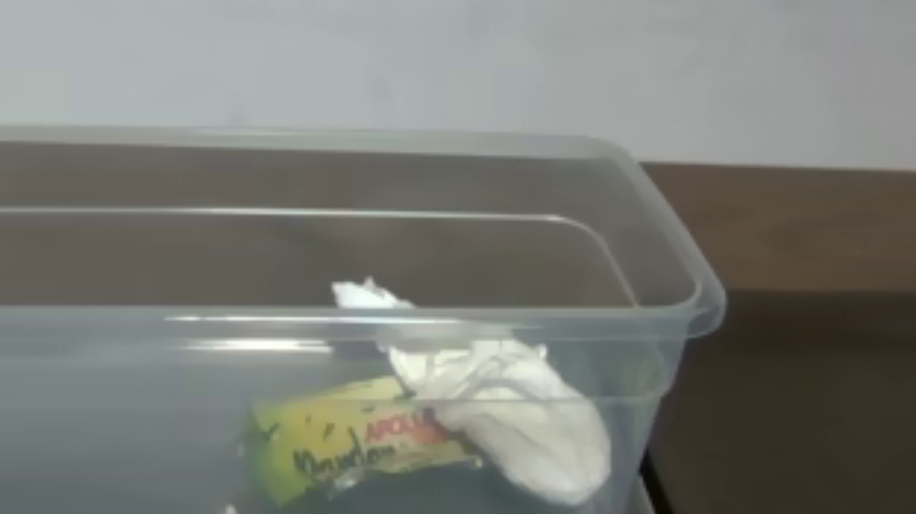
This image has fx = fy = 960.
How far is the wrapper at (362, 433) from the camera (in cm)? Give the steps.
Physical size: about 5.4 cm
Edges: (250, 459), (425, 419)
Size in the image = sqrt((425 - 250)^2 + (459 - 419)^2) = 180 px
Depth = focal length * physical size / size in the image = 960 * 5.4 / 180 = 28.8 cm
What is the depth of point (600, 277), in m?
0.354
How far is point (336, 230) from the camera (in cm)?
38.0
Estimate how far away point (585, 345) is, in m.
0.268
